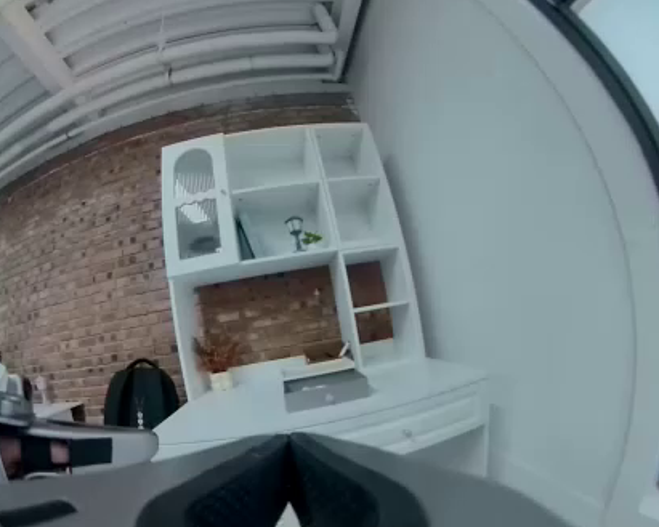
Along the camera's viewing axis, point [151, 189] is 1.195 m out.
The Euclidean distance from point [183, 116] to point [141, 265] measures 1.051 m.
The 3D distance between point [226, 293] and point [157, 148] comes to 1.066 m.
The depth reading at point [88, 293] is 0.966 m.
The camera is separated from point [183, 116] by 1.372 m.
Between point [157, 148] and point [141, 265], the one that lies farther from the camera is point [157, 148].
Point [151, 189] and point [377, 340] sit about 1.553 m from each other.
